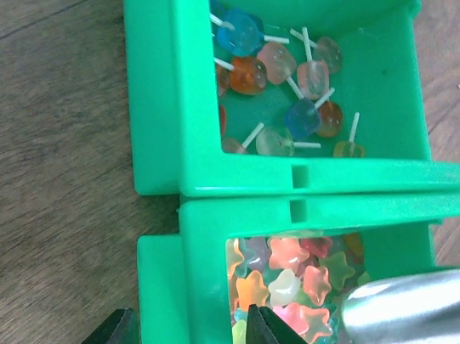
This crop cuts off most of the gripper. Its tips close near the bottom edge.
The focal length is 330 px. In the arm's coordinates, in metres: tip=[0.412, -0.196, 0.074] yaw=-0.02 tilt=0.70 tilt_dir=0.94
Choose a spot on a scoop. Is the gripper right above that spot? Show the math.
Scoop: at (402, 320)
Going straight down, the gripper lands at: (193, 328)
Gap right in the image ≈ 0.116 m
Gap up in the image ≈ -0.013 m (as if seen from straight overhead; perspective puts the point's pixel above the landing spot)
Image right, in the arm's axes = (cos(yaw), sin(yaw)) = (cos(-0.02), sin(-0.02)) = (1.000, -0.020)
Image up, in the arm's axes = (-sin(yaw), cos(yaw)) = (0.020, 1.000)
Move = gap right * image right + gap up * image up = 0.116 * (1.000, -0.020) + (-0.013) * (0.020, 1.000) = (0.116, -0.015) m
Target = tip + move = (0.412, -0.196) + (0.116, -0.015) = (0.528, -0.211) m
Length of the move = sqrt(0.116^2 + (-0.015)^2) = 0.117 m
Lined up (within 0.02 m)? 0.117 >= 0.02, so no
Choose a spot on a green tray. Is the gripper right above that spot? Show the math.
Green tray: at (379, 51)
Going straight down, the gripper lands at: (193, 328)
Gap right in the image ≈ 0.138 m
Gap up in the image ≈ 0.137 m
Image right, in the arm's axes = (cos(yaw), sin(yaw)) = (cos(-0.02), sin(-0.02)) = (1.000, -0.020)
Image up, in the arm's axes = (-sin(yaw), cos(yaw)) = (0.020, 1.000)
Move = gap right * image right + gap up * image up = 0.138 * (1.000, -0.020) + 0.137 * (0.020, 1.000) = (0.141, 0.134) m
Target = tip + move = (0.412, -0.196) + (0.141, 0.134) = (0.553, -0.062) m
Length of the move = sqrt(0.141^2 + 0.134^2) = 0.195 m
Lined up (within 0.02 m)? 0.195 >= 0.02, so no
